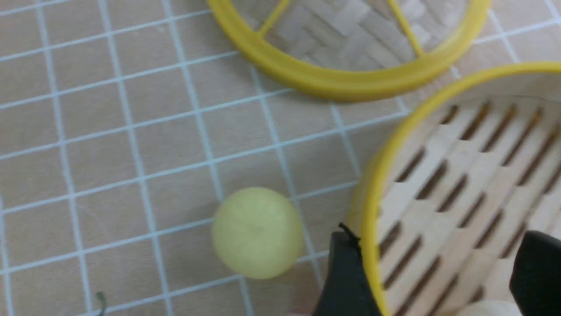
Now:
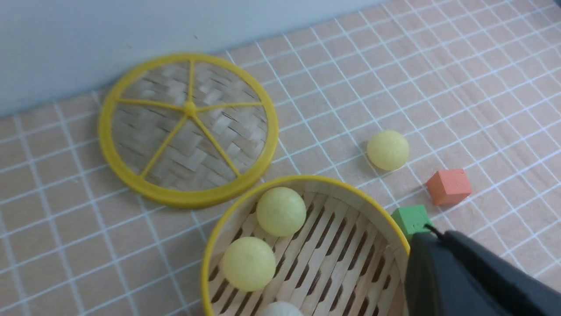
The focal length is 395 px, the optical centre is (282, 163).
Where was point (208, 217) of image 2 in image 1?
[358, 118]
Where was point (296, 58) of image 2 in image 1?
out of view
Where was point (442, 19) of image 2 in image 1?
out of view
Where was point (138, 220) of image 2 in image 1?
[250, 104]
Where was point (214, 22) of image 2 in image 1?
out of view
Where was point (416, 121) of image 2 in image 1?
out of view
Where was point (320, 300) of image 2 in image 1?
out of view
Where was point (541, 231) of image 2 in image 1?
out of view
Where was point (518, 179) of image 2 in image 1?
out of view
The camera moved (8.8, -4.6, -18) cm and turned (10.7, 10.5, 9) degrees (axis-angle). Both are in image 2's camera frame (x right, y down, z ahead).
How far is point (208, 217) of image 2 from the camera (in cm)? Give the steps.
Same point in image 1: (358, 118)
Lens distortion: small
With the camera's turn undone = (358, 118) rotated by (-10.7, -10.5, -9) degrees = (283, 187)
Parallax in x = 283 - 208 = 75 px
Pixels from centre = 283 - 282 = 1 px
Depth = (focal length * move right - pixels from centre * move ahead) / parallax = (395 * 8.8 - 1 * (-18)) / 75 = (3476 - (-18)) / 75 = 3494 / 75 = 46.6 cm
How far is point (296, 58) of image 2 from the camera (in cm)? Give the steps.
Same point in image 1: out of view, so can't triangulate
Depth ≈ 59.8 cm
